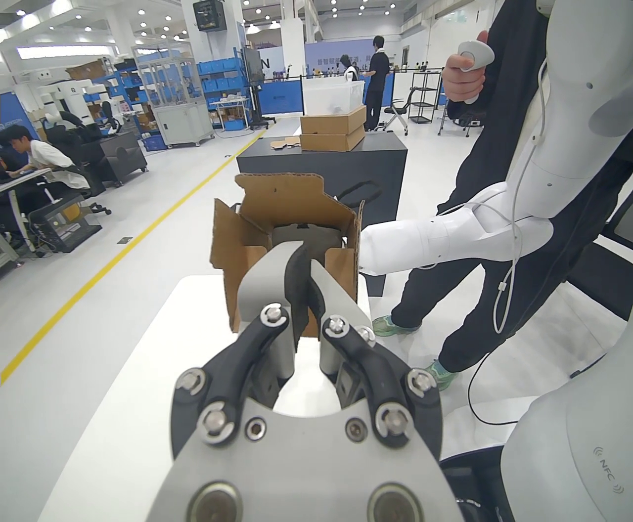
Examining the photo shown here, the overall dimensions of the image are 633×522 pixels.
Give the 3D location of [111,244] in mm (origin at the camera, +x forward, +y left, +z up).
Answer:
(2214, 1917, 187)

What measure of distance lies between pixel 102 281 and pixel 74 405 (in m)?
1.038

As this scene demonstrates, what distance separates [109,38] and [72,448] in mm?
8227

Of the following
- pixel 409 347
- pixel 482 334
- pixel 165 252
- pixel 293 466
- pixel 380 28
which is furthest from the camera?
pixel 380 28

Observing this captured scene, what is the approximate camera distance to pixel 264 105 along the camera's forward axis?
590.8 centimetres

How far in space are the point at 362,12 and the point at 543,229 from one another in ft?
26.857

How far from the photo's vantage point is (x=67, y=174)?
2.238 meters

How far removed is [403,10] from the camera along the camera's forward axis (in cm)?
541.0

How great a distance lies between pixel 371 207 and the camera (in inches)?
42.86

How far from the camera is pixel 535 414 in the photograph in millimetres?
277

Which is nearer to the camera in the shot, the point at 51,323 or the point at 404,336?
the point at 404,336

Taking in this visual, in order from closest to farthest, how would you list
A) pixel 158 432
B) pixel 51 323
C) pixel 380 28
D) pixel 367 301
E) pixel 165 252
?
pixel 158 432, pixel 367 301, pixel 51 323, pixel 165 252, pixel 380 28

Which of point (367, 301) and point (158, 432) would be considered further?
point (367, 301)

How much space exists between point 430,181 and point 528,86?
8.716 ft

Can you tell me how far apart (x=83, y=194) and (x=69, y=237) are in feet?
2.092

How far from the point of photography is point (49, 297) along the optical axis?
1705mm

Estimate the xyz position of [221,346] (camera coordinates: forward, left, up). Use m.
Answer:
(0.570, 0.213, -0.200)

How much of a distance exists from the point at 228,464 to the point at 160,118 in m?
6.116

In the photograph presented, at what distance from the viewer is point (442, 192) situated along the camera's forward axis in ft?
8.339

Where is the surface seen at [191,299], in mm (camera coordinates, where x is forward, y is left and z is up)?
(700, 352, -106)

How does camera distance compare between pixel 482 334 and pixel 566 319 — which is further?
pixel 566 319

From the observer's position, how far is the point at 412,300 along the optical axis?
3.535 feet

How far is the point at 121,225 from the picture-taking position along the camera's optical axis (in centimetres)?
251.1
